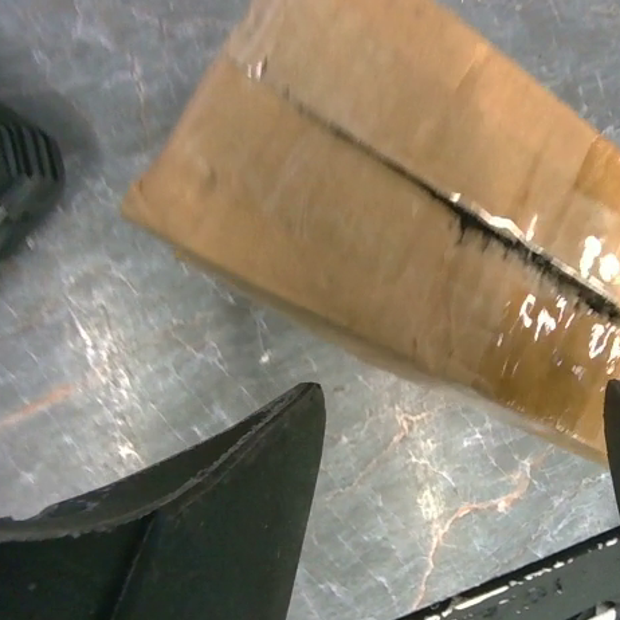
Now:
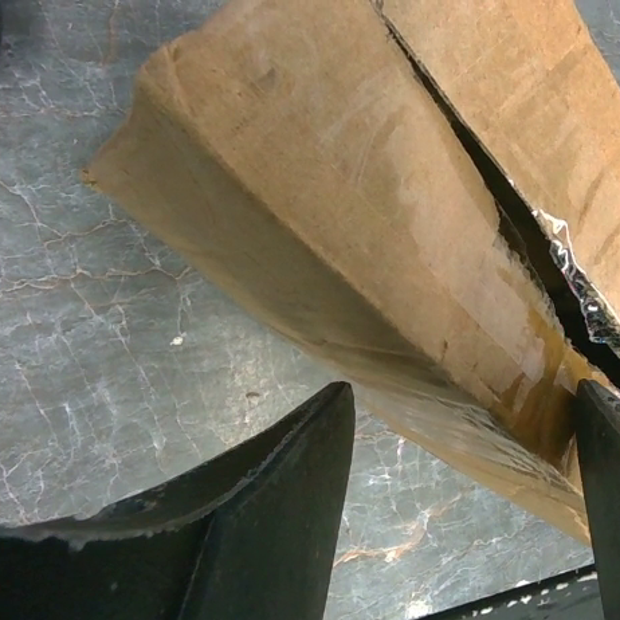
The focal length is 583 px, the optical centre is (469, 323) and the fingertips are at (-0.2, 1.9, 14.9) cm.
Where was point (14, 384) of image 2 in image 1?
[154, 420]
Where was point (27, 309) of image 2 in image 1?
[146, 361]
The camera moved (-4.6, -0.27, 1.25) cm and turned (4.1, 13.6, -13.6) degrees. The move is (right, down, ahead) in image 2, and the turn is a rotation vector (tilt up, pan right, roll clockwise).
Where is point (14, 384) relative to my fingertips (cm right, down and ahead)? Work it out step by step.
Same point in image 1: (154, 420)
Lens distortion: small
Corrected for the turn = (154, 420) rotated by (-4.1, -13.6, 13.6) degrees = (-84, 374)
Disparity in x = -84 - 14 = -98 px
Pixels from centre = -84 - 469 = -553 px
Depth = (focal length * move right - pixels from centre * move ahead) / disparity = (583 * (-4.6) - (-553) * 1.25) / (-98) = (-2681.8 - (-691.25)) / (-98) = -1990.55 / (-98) = 20.3 cm
Right of the camera ≈ -16.1 cm
Down from the camera ≈ 2.1 cm
Offset = (right, down, depth) - fingertips = (-16.1, 2.1, 20.3) - (-0.2, 1.9, 14.9) = (-15.9, 0.2, 5.4) cm
Is that point where the fingertips would close? no
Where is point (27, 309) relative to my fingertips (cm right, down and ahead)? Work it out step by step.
Same point in image 1: (146, 361)
Lens distortion: small
Corrected for the turn = (146, 361) rotated by (-4.1, -13.6, 13.6) degrees = (-72, 303)
Disparity in x = -72 - 27 = -99 px
Pixels from centre = -72 - 469 = -541 px
Depth = (focal length * move right - pixels from centre * move ahead) / disparity = (583 * (-4.6) - (-541) * 1.25) / (-99) = (-2681.8 - (-676.25)) / (-99) = -2005.55 / (-99) = 20.3 cm
Right of the camera ≈ -15.6 cm
Down from the camera ≈ -0.5 cm
Offset = (right, down, depth) - fingertips = (-15.6, -0.5, 20.3) - (-0.2, 1.9, 14.9) = (-15.4, -2.4, 5.4) cm
Is that point where the fingertips would close? no
